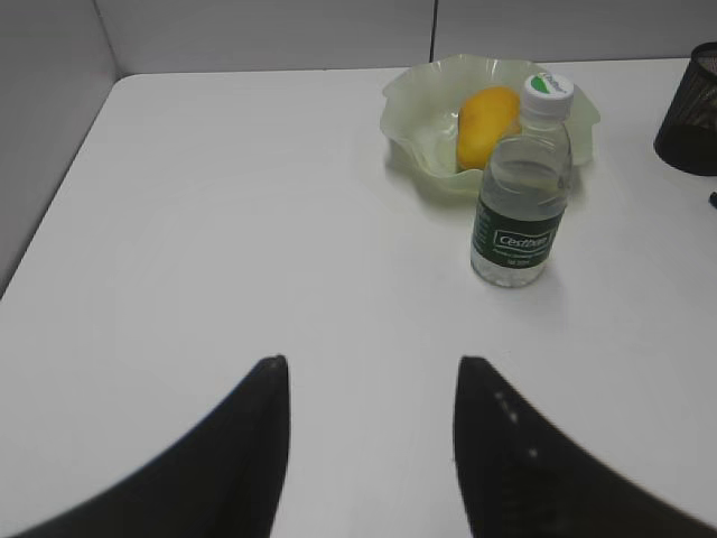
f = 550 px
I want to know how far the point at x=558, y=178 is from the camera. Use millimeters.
381 mm
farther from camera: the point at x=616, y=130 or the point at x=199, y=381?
The point at x=616, y=130
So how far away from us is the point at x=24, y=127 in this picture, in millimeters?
499 mm
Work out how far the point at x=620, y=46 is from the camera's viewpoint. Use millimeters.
698 mm
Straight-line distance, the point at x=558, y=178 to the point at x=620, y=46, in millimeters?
423 mm
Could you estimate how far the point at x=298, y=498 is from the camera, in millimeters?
343 mm
